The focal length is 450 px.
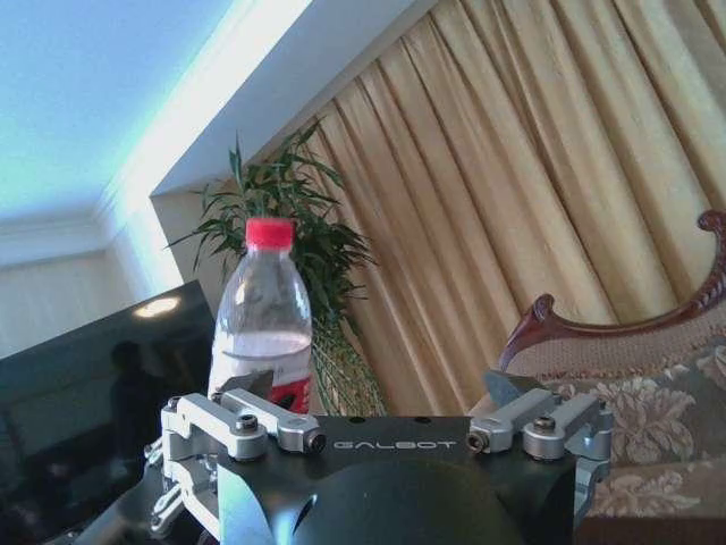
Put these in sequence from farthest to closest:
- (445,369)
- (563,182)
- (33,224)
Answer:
1. (33,224)
2. (445,369)
3. (563,182)

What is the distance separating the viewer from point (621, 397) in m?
1.297

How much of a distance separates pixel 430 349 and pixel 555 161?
1.224 m

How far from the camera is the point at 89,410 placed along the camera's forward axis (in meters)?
2.189

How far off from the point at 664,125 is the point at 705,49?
272 mm

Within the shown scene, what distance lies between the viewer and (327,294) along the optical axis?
2034mm

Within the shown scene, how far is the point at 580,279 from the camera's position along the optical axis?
6.643 ft

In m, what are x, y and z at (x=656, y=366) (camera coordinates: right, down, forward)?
(0.883, 0.269, 1.306)

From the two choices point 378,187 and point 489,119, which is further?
point 378,187

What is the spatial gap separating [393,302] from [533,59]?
4.803 ft

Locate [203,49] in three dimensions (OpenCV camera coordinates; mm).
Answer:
(-715, -1047, 2040)

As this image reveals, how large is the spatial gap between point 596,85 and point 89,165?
2.666 m

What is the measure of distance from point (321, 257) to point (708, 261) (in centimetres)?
157.4

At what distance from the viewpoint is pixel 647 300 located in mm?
1910

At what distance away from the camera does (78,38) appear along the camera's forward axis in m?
1.693

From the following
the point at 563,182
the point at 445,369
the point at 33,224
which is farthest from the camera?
the point at 33,224

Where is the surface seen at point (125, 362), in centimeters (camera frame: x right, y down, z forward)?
(-119.9, 44.9, 227.4)

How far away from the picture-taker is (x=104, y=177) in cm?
276.3

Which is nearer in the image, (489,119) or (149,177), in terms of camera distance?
(489,119)

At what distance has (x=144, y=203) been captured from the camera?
2.729m

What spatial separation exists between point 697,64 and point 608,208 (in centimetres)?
59.3

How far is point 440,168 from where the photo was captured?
7.734 feet

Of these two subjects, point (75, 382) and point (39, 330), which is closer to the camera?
point (75, 382)
